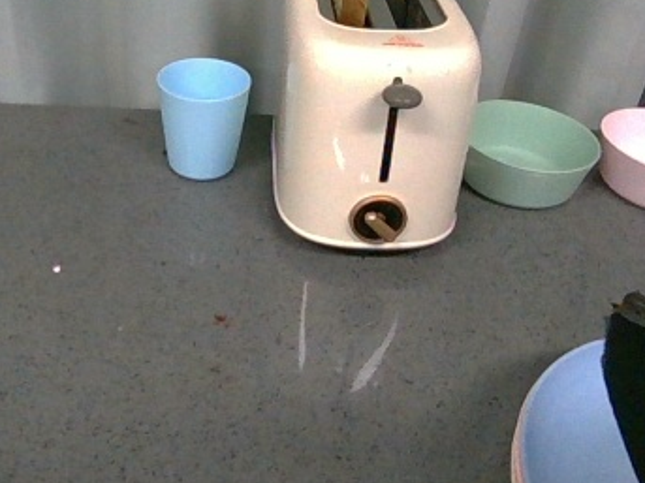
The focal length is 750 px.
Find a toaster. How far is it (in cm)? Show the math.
Position in the image: (378, 96)
Edges: (280, 94), (473, 113)
Apparent size = sqrt((473 - 280)^2 + (113 - 94)^2) = 194 px
True size ≈ 13.2 cm
Distance = focal length * true size / apparent size = 750 * 13.2 / 194 = 51.0 cm
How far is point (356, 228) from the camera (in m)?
0.54
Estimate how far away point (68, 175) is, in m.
0.65
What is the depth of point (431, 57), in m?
0.48
